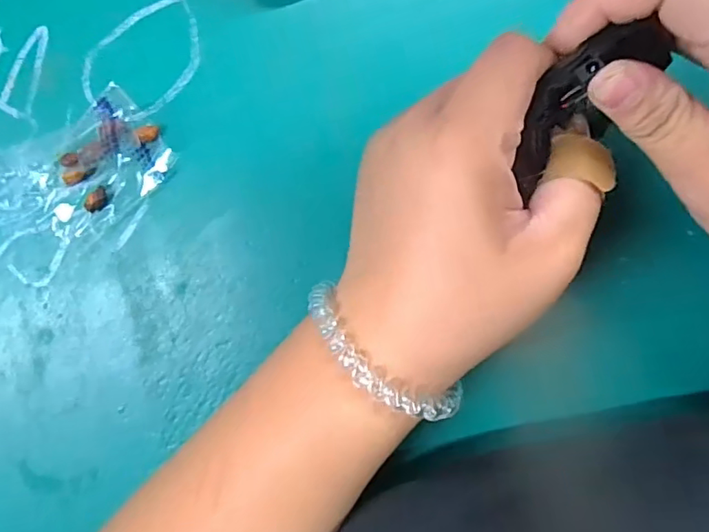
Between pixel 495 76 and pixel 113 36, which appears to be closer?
pixel 495 76

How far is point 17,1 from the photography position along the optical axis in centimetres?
25.9

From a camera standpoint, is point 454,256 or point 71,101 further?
point 71,101

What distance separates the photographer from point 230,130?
25.4 centimetres

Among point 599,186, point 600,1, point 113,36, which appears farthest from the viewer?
point 113,36

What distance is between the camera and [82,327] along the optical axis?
27.2 cm

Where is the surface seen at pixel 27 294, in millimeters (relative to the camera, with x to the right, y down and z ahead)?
(-171, 15, 272)

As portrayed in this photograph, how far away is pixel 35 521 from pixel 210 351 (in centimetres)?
12.5

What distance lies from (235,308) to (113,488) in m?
0.112

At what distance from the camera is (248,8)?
0.247 metres

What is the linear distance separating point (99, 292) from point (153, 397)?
6.0cm

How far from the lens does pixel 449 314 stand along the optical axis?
172mm

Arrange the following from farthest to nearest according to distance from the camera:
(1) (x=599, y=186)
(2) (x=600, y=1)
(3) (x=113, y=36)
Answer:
(3) (x=113, y=36)
(1) (x=599, y=186)
(2) (x=600, y=1)

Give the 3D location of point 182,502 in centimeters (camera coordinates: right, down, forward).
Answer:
(-6.6, 9.0, 21.0)

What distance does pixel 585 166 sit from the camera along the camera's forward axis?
17.5 cm

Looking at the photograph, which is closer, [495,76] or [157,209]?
[495,76]

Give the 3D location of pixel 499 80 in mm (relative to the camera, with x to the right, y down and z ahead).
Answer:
(43, -55, 157)

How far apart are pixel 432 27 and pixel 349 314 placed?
0.457 feet

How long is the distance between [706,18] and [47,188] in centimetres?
28.0

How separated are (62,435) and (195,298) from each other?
10.2cm

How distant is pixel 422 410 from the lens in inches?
7.28

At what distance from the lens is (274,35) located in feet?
0.811

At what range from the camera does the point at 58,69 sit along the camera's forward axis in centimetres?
26.1
